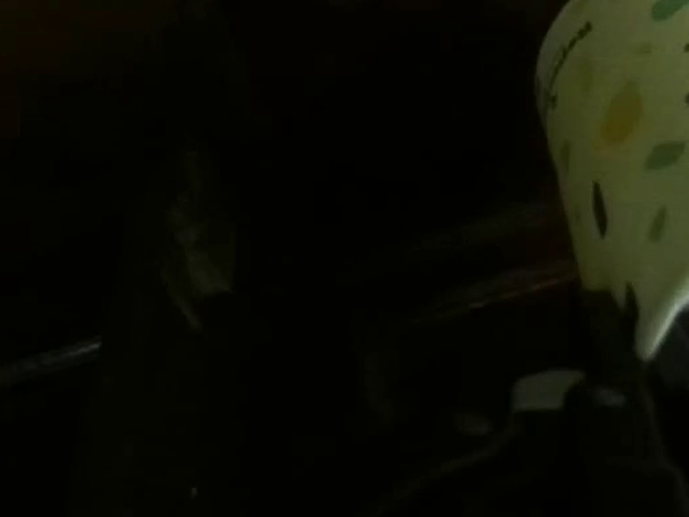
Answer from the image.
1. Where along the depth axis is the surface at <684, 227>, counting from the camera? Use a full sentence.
The depth of the surface at <684, 227> is 14.3 cm.
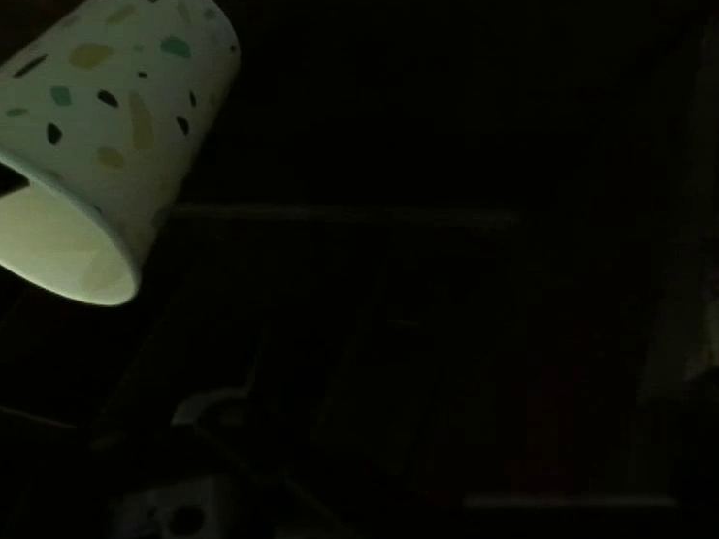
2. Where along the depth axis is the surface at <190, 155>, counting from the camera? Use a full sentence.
The depth of the surface at <190, 155> is 27.0 cm.
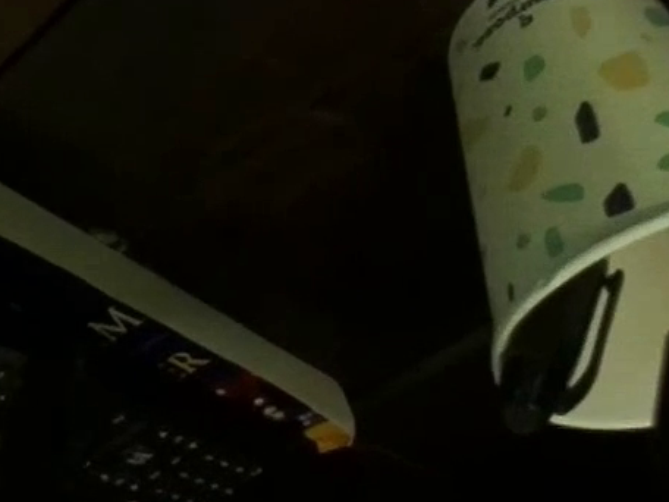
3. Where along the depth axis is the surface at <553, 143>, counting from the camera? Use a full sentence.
The depth of the surface at <553, 143> is 27.3 cm.
